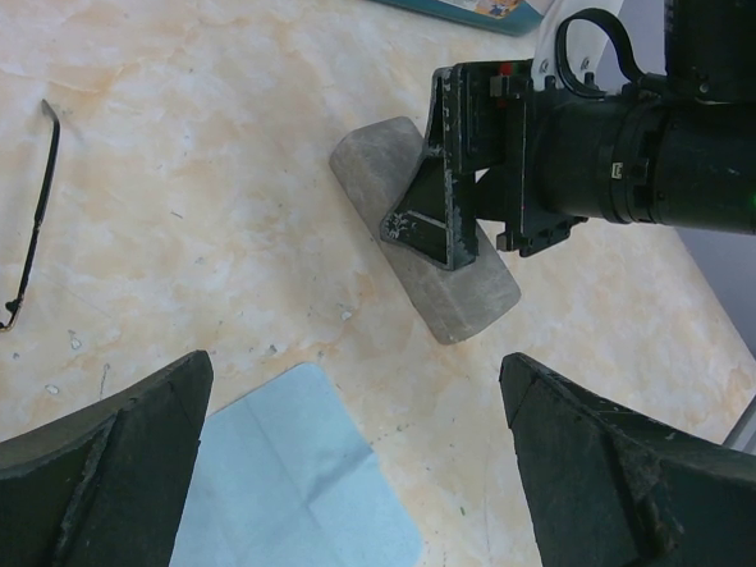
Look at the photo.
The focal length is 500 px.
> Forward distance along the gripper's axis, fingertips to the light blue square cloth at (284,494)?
1.1 cm
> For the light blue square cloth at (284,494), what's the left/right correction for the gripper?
3.8 cm to the left
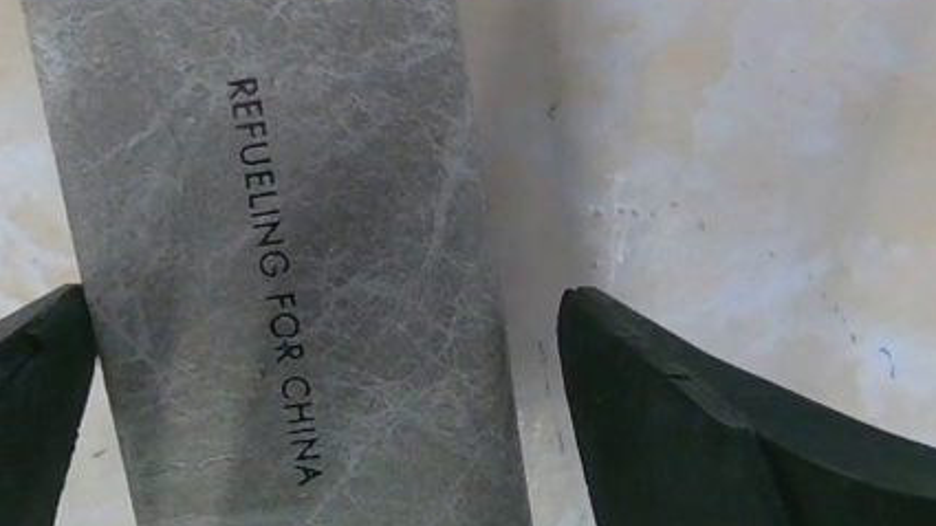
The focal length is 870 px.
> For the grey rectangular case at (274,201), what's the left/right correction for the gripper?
0.8 cm to the left
